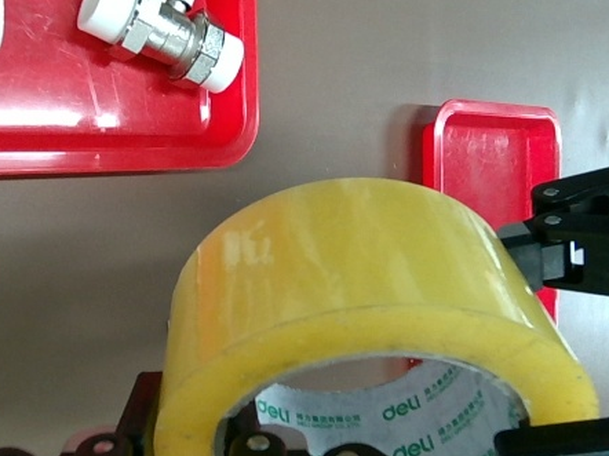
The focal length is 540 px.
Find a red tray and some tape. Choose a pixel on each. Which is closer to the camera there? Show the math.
Red tray: pixel (48, 105), depth ~ 33.3 cm
Tape: pixel (339, 270), depth ~ 11.8 cm
Depths: 11.8 < 33.3
Closer to the camera: tape
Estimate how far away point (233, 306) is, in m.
0.12
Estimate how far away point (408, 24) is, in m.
0.54
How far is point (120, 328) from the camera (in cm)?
36.7
